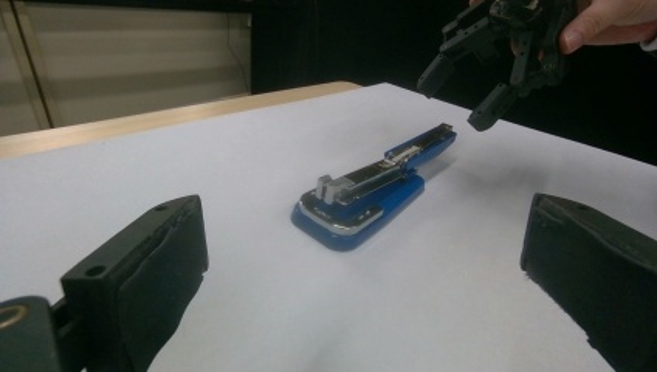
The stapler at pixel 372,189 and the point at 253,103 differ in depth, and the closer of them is the stapler at pixel 372,189.
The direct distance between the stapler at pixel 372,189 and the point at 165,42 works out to 59.0 inches.
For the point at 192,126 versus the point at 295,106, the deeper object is the point at 295,106.
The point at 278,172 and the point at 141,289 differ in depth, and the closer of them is the point at 141,289.
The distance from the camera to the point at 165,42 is 55.8 inches.
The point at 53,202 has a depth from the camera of 9.2 inches.
